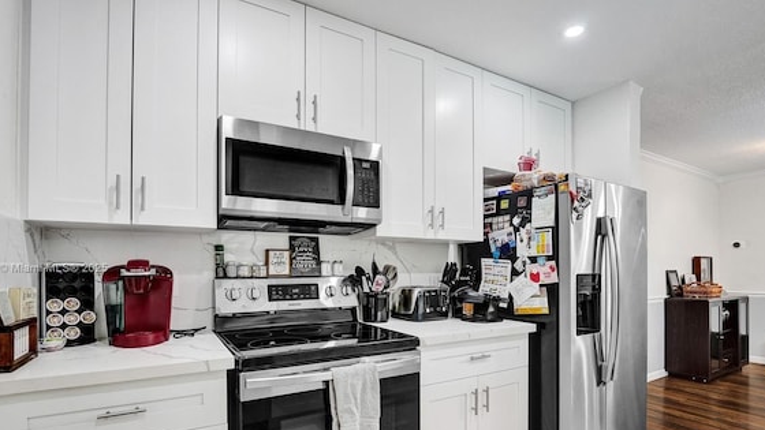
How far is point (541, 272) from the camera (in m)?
2.186
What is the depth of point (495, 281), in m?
2.436
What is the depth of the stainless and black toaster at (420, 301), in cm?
238.0
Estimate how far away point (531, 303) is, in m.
2.221
